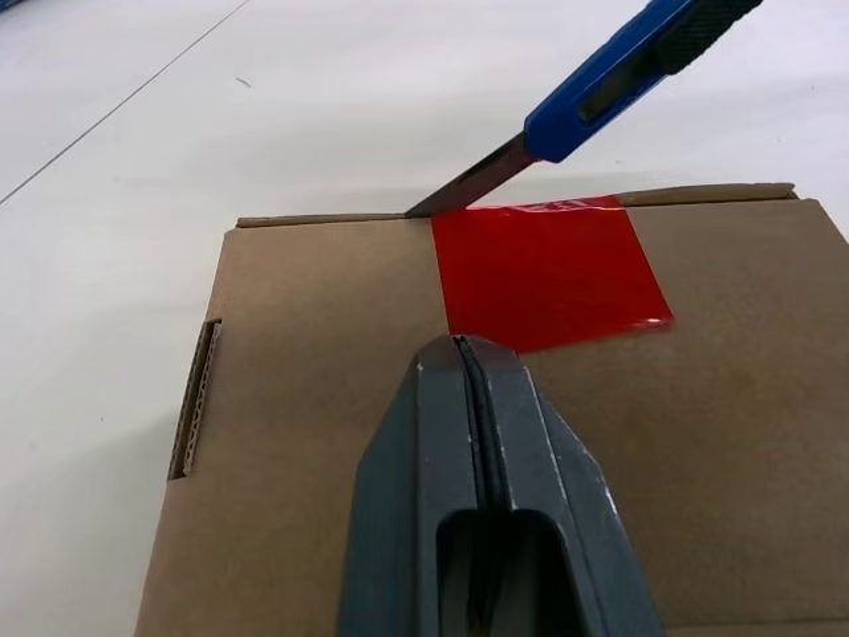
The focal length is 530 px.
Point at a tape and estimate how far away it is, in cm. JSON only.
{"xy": [547, 272], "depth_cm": 12.0}
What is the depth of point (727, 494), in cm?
8.8
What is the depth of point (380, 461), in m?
0.069
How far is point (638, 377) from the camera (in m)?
0.103
